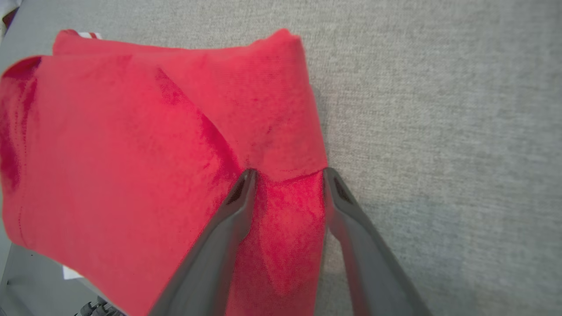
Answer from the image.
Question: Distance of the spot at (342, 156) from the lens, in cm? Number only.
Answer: 9.5

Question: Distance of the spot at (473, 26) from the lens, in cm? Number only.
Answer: 8.5

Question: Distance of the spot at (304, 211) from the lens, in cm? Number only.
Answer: 9.9

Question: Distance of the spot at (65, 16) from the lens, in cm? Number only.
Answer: 21.7

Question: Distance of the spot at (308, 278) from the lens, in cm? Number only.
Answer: 9.8

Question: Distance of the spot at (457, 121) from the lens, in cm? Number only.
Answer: 8.3

